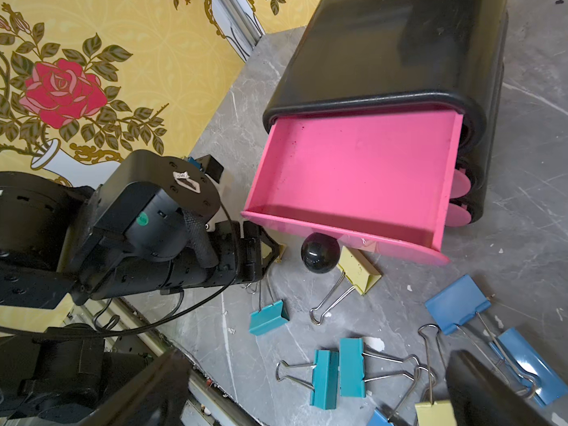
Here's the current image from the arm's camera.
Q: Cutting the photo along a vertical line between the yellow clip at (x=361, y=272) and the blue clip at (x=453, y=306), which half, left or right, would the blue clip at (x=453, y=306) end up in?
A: right
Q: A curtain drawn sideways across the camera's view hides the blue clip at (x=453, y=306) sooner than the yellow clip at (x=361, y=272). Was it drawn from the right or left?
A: right
